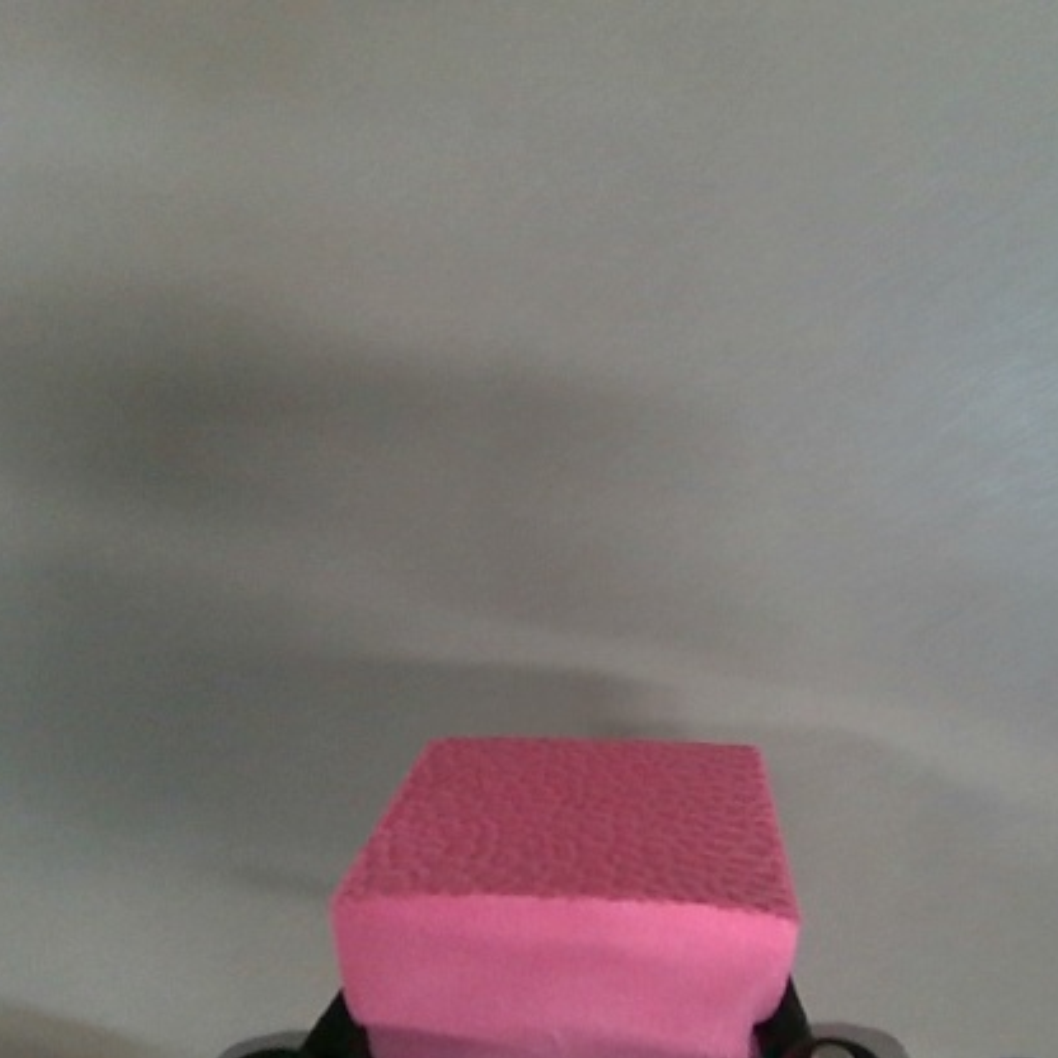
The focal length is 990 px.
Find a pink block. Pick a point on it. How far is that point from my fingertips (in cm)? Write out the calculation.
Where the fingertips would meet: pixel (574, 972), depth ≈ 16.4 cm
Pink block: pixel (568, 914), depth ≈ 12.4 cm
Forward = object depth - fingertip depth = 12.4 - 16.4 = -4.0 cm
Right of the fingertips ≈ 0.2 cm
Down from the fingertips ≈ -2.2 cm
Straight-line distance = √(forward² + right² + down²) = √((-4.0)² + 0.2² + (-2.2)²) = 4.6 cm
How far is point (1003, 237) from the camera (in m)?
0.20
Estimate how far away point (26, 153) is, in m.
0.22
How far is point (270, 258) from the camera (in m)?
0.22
